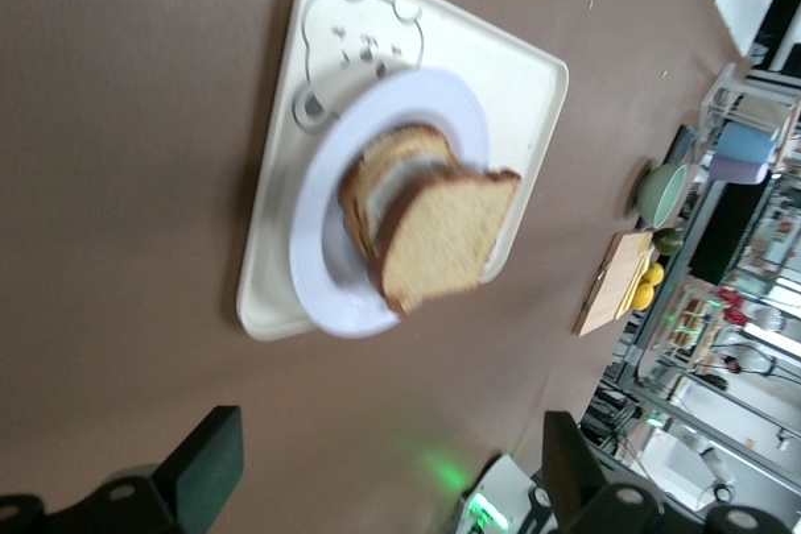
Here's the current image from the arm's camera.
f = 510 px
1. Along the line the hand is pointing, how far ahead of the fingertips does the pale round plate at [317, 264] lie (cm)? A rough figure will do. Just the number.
21
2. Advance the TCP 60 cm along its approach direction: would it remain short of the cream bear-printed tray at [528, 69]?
No.
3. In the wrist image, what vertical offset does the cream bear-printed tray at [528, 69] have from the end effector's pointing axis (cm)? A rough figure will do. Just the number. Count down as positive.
-21
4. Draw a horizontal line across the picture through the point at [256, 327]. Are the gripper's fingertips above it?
No.
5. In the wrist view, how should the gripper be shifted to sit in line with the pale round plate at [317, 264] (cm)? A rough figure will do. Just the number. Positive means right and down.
-7, -3
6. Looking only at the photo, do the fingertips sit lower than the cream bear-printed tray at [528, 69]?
Yes.
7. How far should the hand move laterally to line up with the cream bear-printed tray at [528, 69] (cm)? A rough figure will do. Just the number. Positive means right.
11
